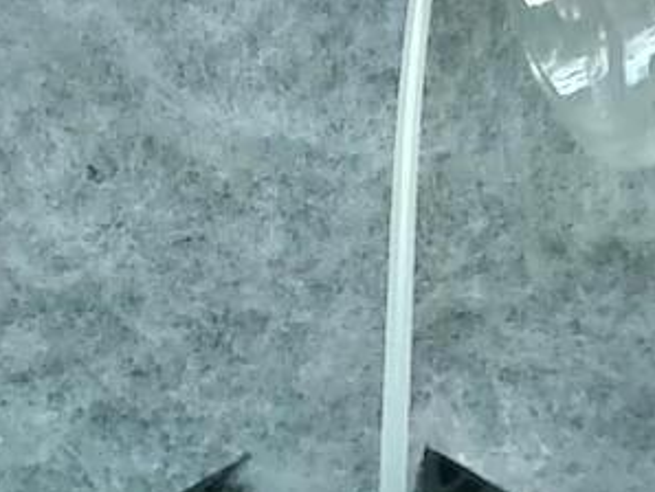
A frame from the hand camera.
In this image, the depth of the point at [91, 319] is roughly 5.3 in.
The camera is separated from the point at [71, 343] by 5.3 in.
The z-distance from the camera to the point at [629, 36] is 5.5 in.
